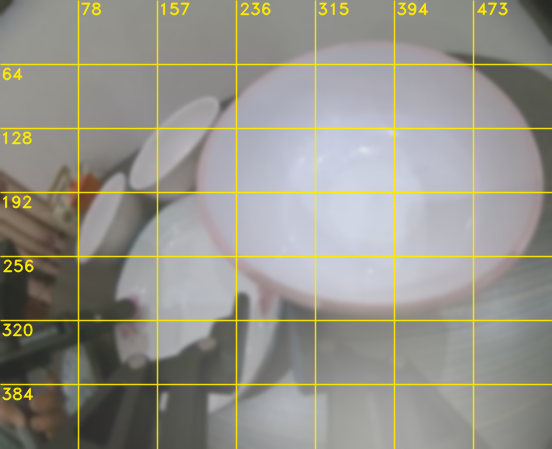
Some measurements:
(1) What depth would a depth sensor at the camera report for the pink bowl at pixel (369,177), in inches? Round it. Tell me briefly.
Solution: About 6 inches from the camera.
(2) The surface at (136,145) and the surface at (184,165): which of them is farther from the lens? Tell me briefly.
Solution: It would be the surface at (136,145).
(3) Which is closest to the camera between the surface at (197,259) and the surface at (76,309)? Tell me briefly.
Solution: The surface at (197,259), it seems.
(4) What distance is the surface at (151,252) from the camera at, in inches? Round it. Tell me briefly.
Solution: It's 7 inches away.
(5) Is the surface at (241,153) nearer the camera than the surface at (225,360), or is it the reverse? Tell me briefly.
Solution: The surface at (225,360) is nearer.
